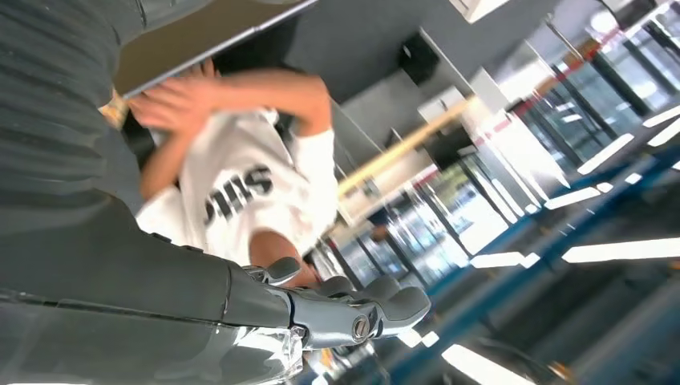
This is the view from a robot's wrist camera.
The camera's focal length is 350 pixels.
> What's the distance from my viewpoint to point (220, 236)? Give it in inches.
36.1 in.
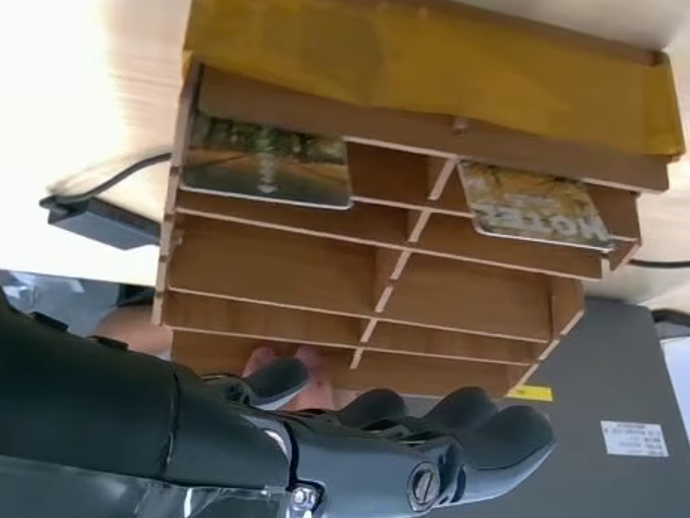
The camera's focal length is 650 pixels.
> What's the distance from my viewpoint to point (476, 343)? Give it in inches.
13.6 in.
